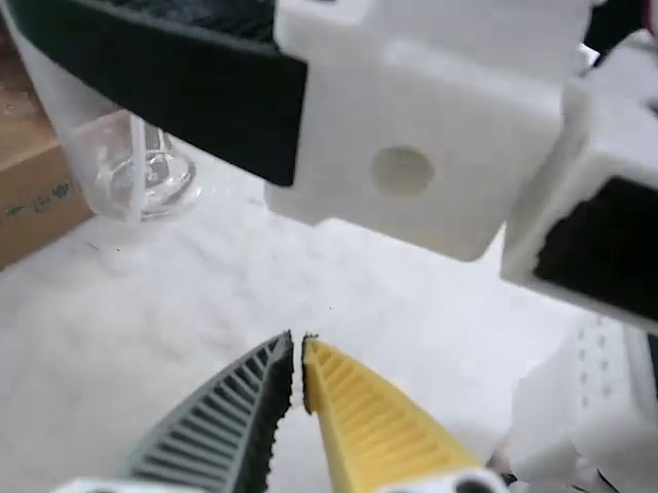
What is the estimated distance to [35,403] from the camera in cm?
20.9

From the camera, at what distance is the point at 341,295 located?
0.265 m

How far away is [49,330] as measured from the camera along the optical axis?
0.232m

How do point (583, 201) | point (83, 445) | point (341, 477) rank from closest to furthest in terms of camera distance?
point (583, 201) < point (341, 477) < point (83, 445)

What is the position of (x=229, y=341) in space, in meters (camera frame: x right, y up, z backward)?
(-0.052, -0.048, -0.240)

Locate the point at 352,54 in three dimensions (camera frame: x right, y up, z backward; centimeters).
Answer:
(0.3, 2.8, -6.8)

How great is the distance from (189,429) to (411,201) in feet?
0.196

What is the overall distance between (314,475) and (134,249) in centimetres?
16.0

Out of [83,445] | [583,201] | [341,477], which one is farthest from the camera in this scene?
[83,445]

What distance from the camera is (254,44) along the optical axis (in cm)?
7.3

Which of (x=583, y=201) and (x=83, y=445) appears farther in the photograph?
(x=83, y=445)

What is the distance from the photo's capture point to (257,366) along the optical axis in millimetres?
110

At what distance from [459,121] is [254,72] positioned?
1.29 inches

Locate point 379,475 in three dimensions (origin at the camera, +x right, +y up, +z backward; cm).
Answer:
(0.9, -3.9, -8.2)

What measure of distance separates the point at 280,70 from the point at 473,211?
38mm

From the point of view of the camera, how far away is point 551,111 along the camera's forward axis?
63 millimetres

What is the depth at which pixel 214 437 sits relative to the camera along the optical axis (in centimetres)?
8.8

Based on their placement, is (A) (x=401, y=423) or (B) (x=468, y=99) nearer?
(B) (x=468, y=99)

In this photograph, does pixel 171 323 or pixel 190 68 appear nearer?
pixel 190 68

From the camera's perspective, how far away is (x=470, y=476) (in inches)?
2.88

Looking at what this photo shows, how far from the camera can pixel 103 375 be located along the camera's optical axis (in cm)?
22.1

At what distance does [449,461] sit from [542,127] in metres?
0.058

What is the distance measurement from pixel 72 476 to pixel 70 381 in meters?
0.043
